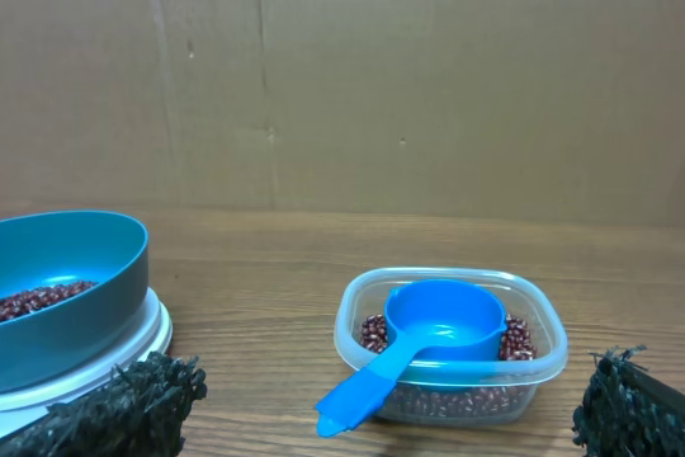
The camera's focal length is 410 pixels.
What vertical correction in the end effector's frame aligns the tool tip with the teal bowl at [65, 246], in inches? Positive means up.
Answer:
-3.8
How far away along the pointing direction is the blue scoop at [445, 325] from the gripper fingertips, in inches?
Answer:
8.0
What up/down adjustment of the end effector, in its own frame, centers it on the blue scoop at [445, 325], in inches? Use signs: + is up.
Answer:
-5.7
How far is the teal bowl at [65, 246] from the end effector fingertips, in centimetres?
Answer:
39.7
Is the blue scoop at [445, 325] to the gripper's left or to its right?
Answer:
right
